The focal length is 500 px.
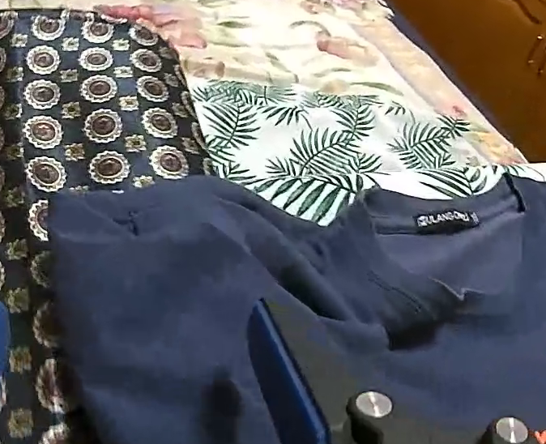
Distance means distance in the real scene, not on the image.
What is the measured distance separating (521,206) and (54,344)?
0.355 m

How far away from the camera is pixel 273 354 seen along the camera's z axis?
3.89 inches

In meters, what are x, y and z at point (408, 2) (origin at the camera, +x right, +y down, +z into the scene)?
(0.605, -0.864, 1.864)

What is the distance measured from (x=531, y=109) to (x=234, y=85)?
1.132 meters

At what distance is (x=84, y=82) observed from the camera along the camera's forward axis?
0.188 metres

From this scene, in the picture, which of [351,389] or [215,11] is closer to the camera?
[351,389]

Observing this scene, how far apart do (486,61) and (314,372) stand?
176.7 centimetres

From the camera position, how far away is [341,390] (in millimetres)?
86

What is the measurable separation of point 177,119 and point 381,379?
149 millimetres

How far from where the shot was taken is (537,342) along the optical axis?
0.925ft

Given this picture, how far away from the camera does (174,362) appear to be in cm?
13.2

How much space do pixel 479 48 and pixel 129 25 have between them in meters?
1.682

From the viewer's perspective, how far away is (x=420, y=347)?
25.0cm

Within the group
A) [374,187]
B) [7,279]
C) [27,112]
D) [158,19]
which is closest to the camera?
[7,279]

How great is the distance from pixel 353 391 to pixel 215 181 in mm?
117

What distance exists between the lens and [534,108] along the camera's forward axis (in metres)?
1.441

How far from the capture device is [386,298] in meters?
0.243

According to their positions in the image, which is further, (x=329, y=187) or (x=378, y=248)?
(x=329, y=187)

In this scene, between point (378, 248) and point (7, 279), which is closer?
point (7, 279)

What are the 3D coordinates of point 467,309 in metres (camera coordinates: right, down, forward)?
(0.116, 0.051, 0.272)

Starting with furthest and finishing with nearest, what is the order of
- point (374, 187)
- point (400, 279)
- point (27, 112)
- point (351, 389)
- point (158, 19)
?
point (158, 19) → point (374, 187) → point (400, 279) → point (27, 112) → point (351, 389)

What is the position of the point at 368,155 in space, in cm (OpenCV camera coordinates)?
(13.7, -9.0, 69.2)

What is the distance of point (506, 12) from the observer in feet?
4.760
